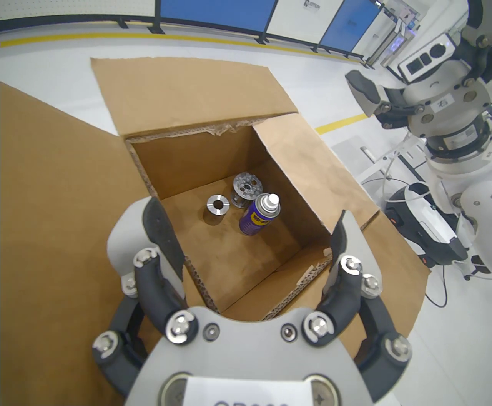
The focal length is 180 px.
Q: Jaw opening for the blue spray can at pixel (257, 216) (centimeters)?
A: I'd say 4.2 cm.
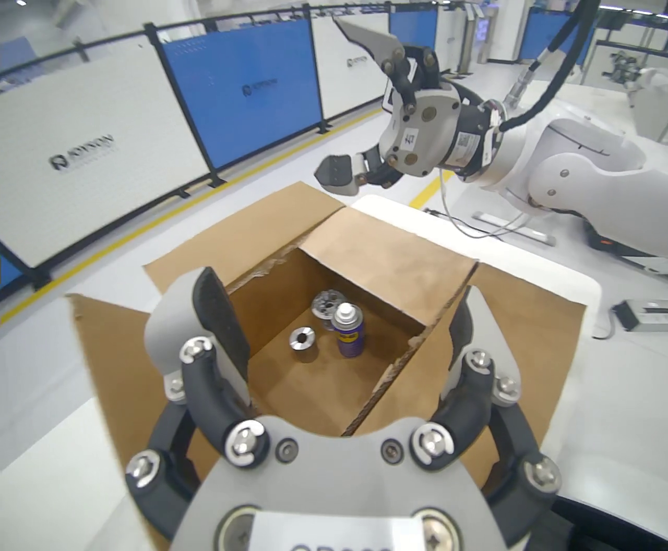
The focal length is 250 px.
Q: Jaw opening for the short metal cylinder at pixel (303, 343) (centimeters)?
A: I'd say 3.9 cm.
